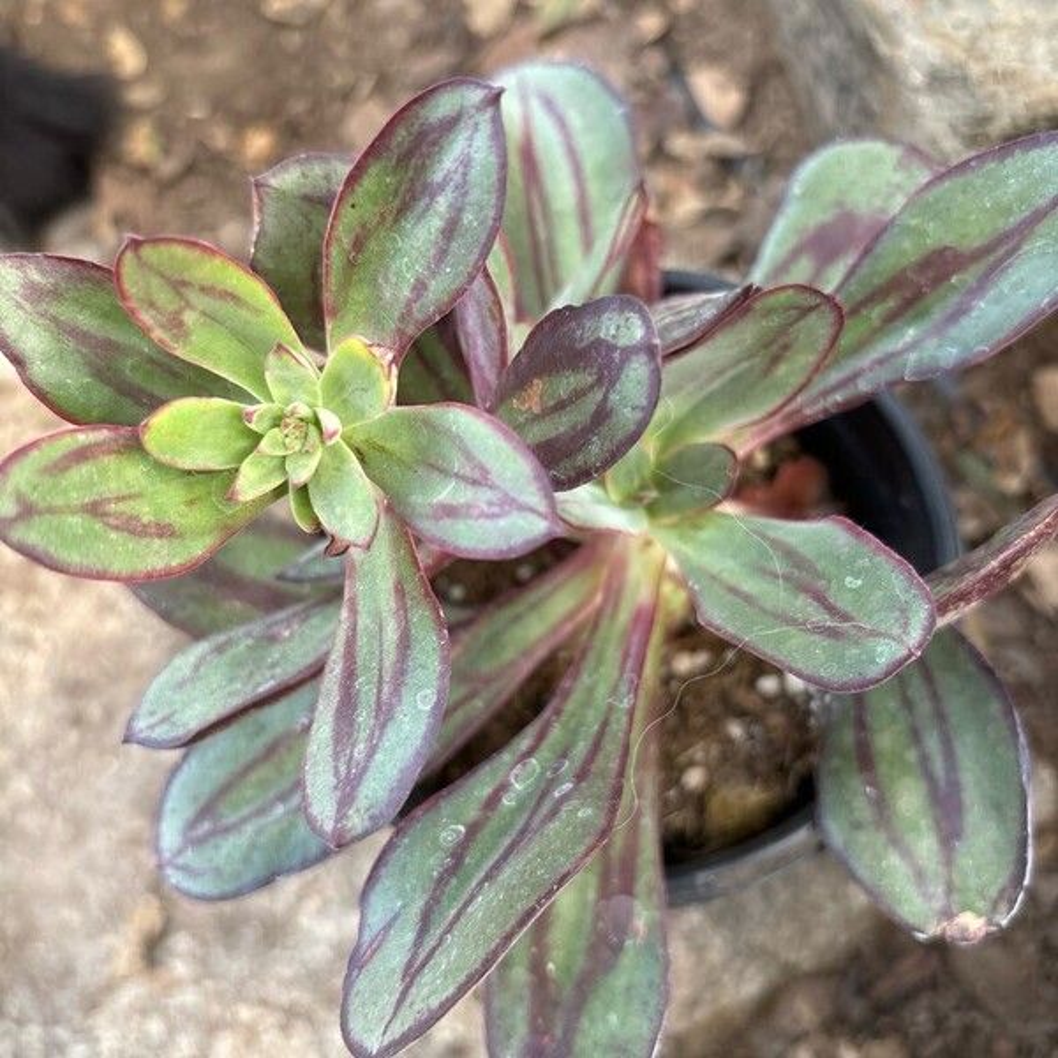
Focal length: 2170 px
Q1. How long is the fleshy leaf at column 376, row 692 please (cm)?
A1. Approx. 5 cm

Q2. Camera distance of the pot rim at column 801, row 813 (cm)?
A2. Approx. 41 cm

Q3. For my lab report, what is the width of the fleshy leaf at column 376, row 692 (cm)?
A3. Approx. 2 cm

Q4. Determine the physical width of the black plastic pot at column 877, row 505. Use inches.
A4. Approx. 4 in

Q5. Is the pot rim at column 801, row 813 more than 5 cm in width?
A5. Yes

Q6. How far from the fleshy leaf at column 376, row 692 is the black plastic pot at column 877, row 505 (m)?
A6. Approx. 0.14 m

